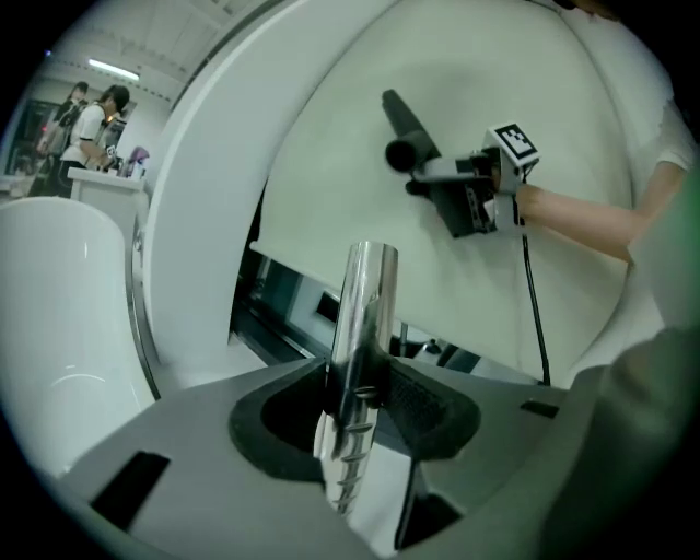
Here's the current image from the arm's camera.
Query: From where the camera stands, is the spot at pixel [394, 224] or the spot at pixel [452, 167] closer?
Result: spot at pixel [452, 167]
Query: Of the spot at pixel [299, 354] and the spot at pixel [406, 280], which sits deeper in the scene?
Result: spot at pixel [299, 354]
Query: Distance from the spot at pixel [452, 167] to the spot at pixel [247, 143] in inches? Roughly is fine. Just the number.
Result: 14
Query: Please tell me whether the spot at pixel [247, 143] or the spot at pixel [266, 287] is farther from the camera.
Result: spot at pixel [266, 287]
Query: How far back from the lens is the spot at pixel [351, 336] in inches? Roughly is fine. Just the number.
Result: 3
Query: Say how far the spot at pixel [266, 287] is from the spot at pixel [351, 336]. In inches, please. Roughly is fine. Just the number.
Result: 22
